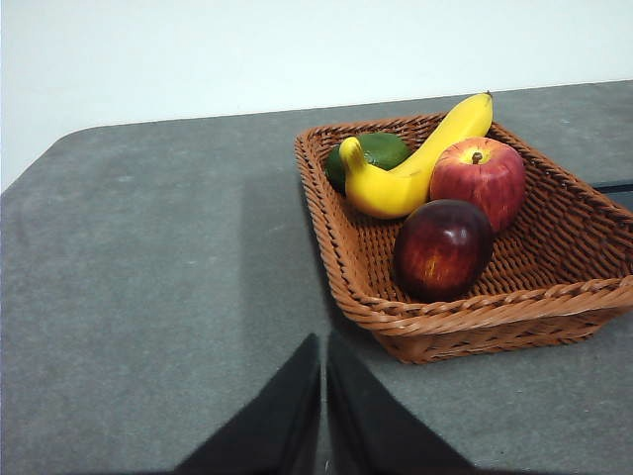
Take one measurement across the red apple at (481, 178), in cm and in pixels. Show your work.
True size ~ 6.7 cm
Endpoints: (440, 157), (522, 199)
Size in pixels = sqrt((522 - 440)**2 + (199 - 157)**2) = 92 px
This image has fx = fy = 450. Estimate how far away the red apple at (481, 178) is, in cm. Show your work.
Distance = focal length * true size / size in pixels = 450 * 6.7 / 92 = 32.8 cm
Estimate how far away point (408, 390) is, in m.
0.251
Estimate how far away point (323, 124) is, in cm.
64.3
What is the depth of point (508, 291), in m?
0.306
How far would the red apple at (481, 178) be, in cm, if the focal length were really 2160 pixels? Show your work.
Distance = focal length * true size / size in pixels = 2160 * 6.7 / 92 = 157.3 cm
